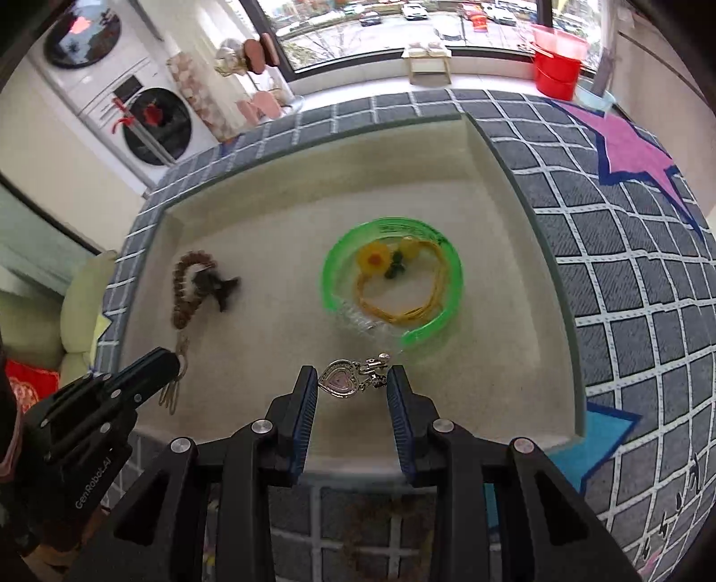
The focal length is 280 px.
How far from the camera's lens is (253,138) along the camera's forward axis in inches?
10.87

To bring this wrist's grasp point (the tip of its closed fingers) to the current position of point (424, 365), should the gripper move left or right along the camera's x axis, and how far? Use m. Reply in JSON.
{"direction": "right", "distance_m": 0.035}

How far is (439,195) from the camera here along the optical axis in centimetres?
16.7

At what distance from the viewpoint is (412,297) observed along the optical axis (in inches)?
5.66

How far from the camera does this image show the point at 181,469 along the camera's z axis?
53mm

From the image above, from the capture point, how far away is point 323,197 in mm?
193

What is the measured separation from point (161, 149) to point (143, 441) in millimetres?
1204

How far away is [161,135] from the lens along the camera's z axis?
1007 millimetres

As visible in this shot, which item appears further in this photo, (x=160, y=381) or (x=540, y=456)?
(x=160, y=381)

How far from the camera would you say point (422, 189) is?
6.78 inches

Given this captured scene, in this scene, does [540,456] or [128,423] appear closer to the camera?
[540,456]

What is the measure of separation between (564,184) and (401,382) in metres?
0.189

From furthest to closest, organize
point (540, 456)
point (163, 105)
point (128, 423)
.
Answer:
point (163, 105)
point (128, 423)
point (540, 456)

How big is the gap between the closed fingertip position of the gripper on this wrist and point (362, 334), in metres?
0.027

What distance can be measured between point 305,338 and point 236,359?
50mm

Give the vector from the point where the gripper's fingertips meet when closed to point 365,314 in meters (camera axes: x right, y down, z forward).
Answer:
(0.006, -0.032, 0.009)

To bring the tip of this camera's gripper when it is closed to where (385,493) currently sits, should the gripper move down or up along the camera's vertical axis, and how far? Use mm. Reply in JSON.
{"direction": "down", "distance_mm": 57}

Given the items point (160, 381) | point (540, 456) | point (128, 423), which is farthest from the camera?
point (160, 381)

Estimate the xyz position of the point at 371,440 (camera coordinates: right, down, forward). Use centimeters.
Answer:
(1.0, 6.6, 12.4)

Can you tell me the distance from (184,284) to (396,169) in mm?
195

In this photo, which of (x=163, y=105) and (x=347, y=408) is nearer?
(x=347, y=408)

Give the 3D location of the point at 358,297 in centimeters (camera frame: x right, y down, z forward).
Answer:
(0.4, -0.5, 14.7)

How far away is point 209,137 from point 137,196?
0.889 meters

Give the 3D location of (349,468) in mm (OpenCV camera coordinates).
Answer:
(0, 63, 93)

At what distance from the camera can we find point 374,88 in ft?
4.168

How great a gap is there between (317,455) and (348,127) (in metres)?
0.272

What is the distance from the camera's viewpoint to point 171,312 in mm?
199
